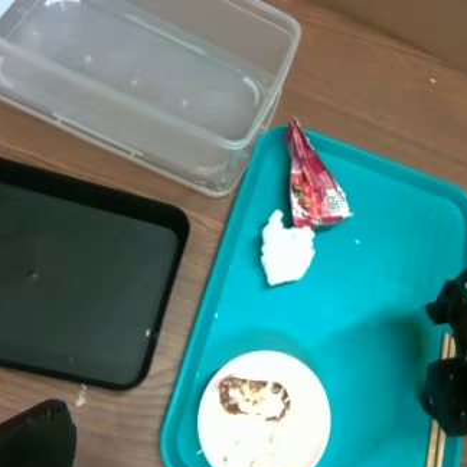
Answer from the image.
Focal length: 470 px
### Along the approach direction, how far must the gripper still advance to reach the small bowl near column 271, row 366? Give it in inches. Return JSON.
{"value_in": 11.9}

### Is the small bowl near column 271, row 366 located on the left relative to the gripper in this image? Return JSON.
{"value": true}

